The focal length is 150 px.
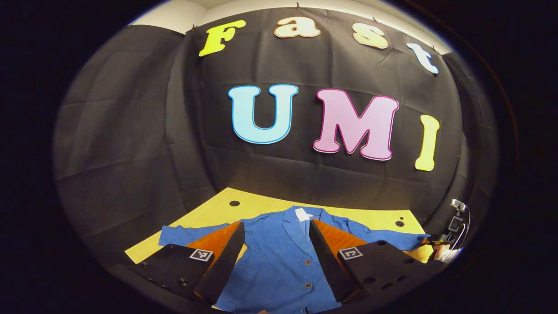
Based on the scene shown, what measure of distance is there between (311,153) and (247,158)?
0.33 m

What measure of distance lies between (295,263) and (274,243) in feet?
0.42

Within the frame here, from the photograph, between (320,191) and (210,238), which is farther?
(320,191)

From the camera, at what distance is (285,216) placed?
2.089ft

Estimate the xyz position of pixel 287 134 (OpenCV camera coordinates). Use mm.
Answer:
(41, -116, 672)

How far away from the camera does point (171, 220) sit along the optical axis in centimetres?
77.2

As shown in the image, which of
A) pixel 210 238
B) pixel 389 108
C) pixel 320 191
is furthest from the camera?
pixel 320 191

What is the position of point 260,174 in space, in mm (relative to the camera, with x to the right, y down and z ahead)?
(-99, 107, 785)

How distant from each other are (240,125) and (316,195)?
1.838 ft

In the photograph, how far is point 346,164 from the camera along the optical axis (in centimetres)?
63.5

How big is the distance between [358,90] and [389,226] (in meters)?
0.74

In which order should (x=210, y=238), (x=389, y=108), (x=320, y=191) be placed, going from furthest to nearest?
(x=320, y=191) → (x=389, y=108) → (x=210, y=238)

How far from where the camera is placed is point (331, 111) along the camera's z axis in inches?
22.52

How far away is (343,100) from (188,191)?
1.10 meters

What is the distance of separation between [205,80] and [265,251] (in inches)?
38.18

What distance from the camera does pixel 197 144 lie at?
84.2 cm

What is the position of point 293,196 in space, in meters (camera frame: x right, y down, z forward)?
(0.079, 0.239, 0.775)

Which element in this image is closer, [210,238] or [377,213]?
[210,238]

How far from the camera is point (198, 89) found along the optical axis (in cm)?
69.8

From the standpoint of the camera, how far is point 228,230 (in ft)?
0.39

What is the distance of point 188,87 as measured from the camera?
2.302 feet

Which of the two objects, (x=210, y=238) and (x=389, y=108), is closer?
(x=210, y=238)

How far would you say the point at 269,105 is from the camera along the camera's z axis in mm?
643
